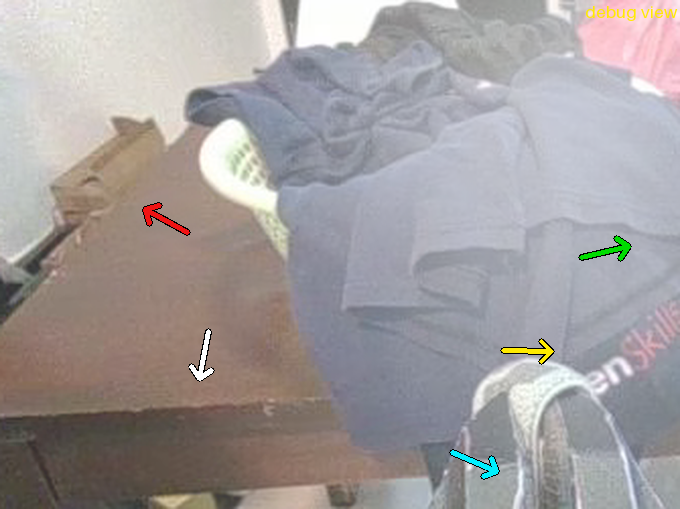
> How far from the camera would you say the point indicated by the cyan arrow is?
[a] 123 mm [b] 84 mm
b
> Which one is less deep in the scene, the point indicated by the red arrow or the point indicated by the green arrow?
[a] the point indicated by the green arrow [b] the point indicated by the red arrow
a
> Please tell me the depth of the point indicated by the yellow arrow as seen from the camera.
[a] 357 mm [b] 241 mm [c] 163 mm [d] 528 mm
a
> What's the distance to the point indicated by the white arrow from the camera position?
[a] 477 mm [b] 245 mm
a
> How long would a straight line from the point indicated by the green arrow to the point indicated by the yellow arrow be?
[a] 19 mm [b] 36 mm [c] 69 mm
c
